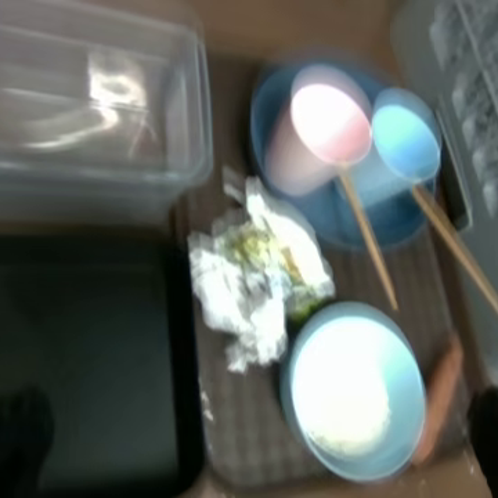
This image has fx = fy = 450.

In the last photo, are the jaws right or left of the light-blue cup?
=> left
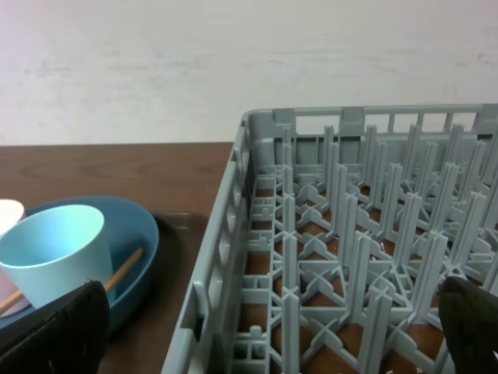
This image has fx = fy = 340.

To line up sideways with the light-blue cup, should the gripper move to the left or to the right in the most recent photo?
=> left
